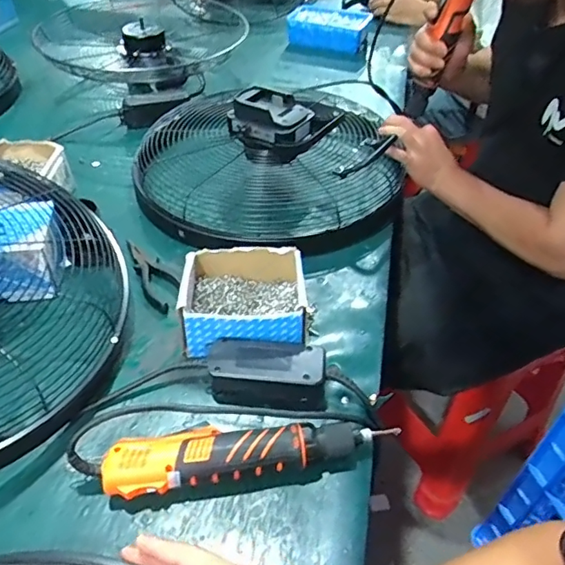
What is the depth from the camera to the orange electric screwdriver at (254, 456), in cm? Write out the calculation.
Edge pixels: (100, 475), (399, 429)
Real size across the line of sight ~ 28.0 cm
Apparent size = sqrt((399 - 100)**2 + (475 - 429)**2) = 303 px
Focal length ~ 510 px
Distance from the camera = focal length * real size / apparent size = 510 * 28.0 / 303 = 47.1 cm
